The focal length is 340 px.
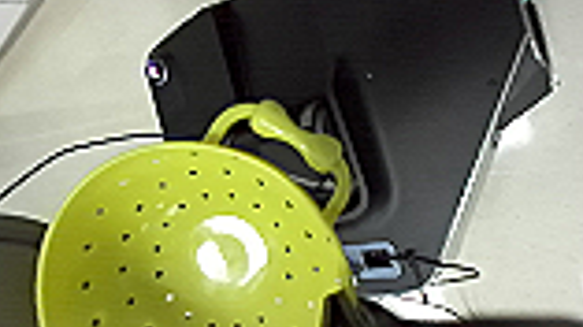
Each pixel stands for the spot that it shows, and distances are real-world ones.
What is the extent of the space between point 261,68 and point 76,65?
110.5cm

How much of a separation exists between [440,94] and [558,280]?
1.711 feet

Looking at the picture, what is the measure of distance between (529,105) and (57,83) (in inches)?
66.09

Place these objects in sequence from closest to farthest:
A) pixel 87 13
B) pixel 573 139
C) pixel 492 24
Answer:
pixel 492 24
pixel 573 139
pixel 87 13

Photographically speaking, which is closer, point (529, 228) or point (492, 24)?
point (492, 24)

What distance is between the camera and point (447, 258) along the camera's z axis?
44.4 cm

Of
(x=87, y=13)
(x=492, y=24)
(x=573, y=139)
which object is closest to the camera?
(x=492, y=24)

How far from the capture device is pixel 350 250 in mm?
489

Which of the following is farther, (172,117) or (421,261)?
(172,117)

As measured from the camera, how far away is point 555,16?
1.809 ft

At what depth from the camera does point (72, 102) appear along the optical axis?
4.668 ft

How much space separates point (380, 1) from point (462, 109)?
0.559 ft

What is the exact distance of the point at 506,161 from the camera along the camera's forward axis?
0.642 meters

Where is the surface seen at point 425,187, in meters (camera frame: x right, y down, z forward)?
(0.171, 0.031, 0.427)

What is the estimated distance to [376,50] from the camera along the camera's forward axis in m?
0.433

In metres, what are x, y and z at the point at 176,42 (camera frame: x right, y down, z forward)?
(-0.223, -0.234, 0.650)

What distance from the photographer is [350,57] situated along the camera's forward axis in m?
0.451

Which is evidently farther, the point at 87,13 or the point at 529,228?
the point at 87,13

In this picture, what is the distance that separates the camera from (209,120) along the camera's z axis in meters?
0.630

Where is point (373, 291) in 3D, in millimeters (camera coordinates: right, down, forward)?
(117, 184, 481)

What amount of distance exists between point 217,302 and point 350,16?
1.327ft

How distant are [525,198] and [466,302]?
0.279 meters

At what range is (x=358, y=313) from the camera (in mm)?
121
